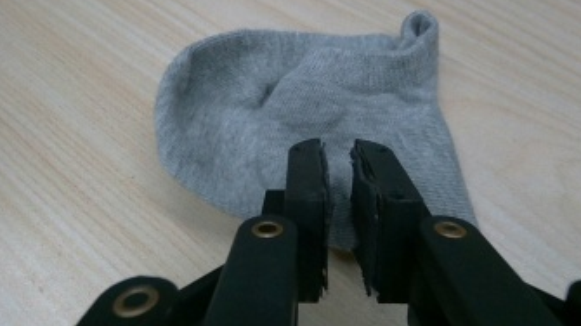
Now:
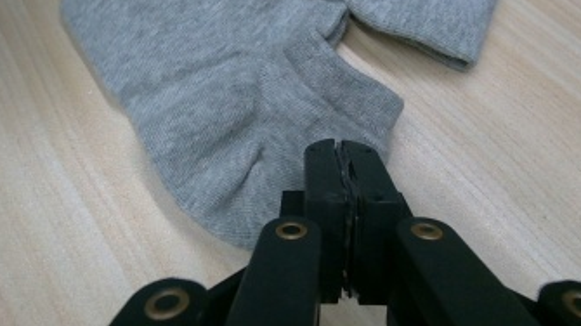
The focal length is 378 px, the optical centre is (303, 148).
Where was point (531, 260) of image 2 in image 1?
out of view
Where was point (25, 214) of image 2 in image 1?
out of view
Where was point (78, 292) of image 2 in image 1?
out of view
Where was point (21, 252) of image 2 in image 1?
out of view
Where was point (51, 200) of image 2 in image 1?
out of view
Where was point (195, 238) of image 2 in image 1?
out of view
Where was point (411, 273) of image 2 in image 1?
on the gripper
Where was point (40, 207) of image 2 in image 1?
out of view
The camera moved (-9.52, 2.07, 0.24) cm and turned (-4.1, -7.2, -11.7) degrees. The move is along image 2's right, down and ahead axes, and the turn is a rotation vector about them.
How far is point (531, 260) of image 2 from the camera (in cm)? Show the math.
In image 1: out of view, so can't triangulate
Depth ≈ 10.7 cm
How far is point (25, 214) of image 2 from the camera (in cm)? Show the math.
In image 1: out of view, so can't triangulate
Depth ≈ 11.6 cm
